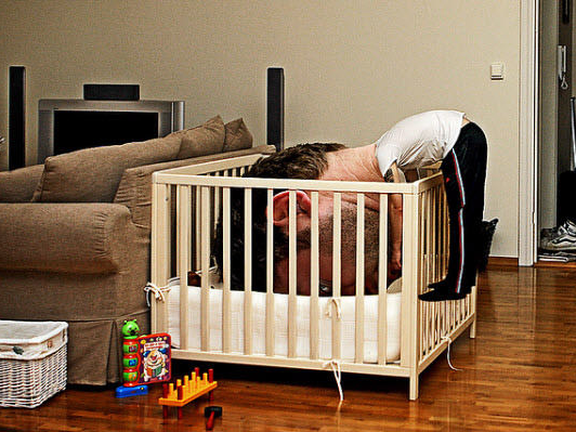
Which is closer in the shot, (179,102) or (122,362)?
(122,362)

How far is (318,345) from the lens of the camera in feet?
10.3

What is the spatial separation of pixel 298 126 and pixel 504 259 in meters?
1.47

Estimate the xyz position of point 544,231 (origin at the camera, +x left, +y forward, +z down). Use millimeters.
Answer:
(-1650, 6215, 98)

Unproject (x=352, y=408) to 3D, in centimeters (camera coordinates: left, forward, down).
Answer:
(-20, 297, 59)

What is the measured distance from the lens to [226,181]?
3.22m

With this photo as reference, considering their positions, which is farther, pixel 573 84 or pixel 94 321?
pixel 573 84

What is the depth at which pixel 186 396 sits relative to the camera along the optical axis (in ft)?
9.53

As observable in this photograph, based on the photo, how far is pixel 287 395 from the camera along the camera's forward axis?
10.2 ft

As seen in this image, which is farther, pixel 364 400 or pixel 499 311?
pixel 499 311

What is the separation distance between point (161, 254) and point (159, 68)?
125 inches

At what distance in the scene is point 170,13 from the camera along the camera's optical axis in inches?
244

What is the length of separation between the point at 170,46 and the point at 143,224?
10.4 ft

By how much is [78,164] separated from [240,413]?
980 millimetres

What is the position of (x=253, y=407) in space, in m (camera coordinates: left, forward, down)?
(0.11, 2.98, 0.59)

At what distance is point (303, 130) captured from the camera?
19.4 feet

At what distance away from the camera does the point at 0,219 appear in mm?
3076

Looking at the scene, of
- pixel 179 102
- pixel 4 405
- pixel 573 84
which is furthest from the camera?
pixel 573 84

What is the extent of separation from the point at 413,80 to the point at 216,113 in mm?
1282

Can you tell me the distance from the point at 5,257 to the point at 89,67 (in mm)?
3516

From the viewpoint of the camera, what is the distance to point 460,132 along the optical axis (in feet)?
10.7

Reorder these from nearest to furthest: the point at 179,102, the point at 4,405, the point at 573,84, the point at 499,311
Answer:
the point at 4,405
the point at 499,311
the point at 179,102
the point at 573,84

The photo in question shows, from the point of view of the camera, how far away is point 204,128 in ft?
13.3
